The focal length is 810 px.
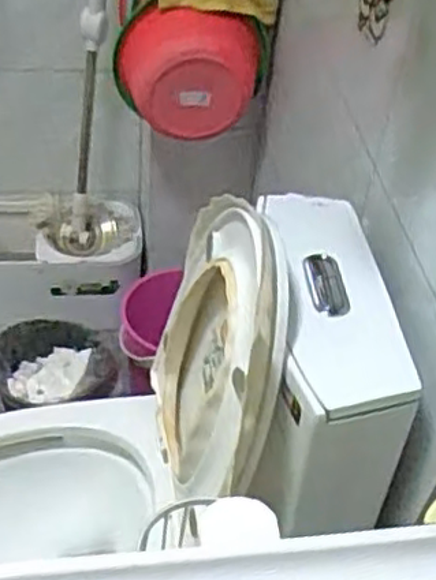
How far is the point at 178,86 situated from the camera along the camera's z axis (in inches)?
59.63

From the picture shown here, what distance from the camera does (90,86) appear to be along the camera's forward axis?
177.6 centimetres

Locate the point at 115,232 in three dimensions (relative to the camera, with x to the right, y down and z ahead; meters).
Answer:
(-0.240, -0.129, 1.929)

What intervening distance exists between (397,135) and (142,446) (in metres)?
0.612

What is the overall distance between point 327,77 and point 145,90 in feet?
1.228

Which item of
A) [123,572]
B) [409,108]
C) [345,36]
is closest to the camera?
[123,572]

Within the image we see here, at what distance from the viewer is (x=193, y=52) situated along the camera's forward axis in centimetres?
147.1

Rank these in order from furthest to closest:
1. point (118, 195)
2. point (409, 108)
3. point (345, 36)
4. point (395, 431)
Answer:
point (118, 195), point (345, 36), point (409, 108), point (395, 431)

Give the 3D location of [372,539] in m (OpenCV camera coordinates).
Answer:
(0.124, 0.200, 0.626)

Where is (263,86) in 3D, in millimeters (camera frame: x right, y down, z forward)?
(79, -353, 1502)

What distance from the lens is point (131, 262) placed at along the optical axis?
6.213ft

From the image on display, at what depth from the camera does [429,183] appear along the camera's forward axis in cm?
93.3

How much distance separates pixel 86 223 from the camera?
192.3cm

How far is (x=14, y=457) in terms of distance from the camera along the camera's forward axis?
4.198 feet

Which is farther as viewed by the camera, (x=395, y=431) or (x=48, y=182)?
(x=48, y=182)

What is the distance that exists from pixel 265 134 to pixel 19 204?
698 millimetres

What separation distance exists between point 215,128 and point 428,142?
701 mm

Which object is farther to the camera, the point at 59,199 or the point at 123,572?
the point at 59,199

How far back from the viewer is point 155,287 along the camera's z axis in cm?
179.5

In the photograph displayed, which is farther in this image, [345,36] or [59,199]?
[59,199]

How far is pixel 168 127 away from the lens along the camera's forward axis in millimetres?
1607

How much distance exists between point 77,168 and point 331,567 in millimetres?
1456

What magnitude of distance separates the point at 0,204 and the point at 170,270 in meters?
0.487
